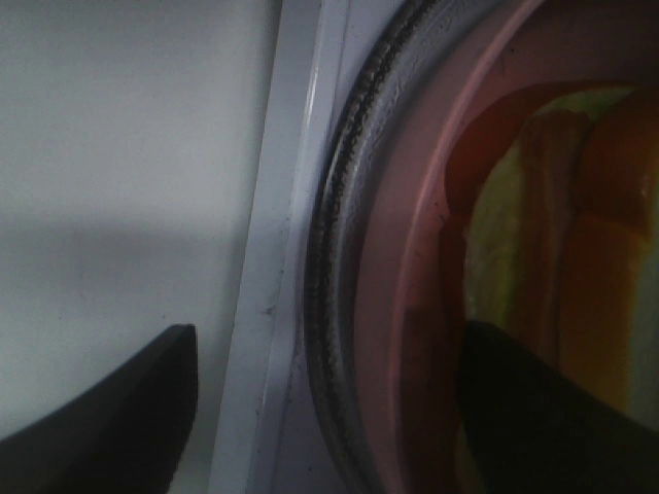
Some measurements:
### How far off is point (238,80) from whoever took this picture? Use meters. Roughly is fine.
It's about 0.18 meters away.

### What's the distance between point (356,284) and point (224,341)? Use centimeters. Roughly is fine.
approx 7 centimeters

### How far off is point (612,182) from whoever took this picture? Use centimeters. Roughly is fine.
It's 15 centimeters away.

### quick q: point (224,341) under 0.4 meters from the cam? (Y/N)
Y.

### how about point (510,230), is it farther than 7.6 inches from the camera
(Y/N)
N.

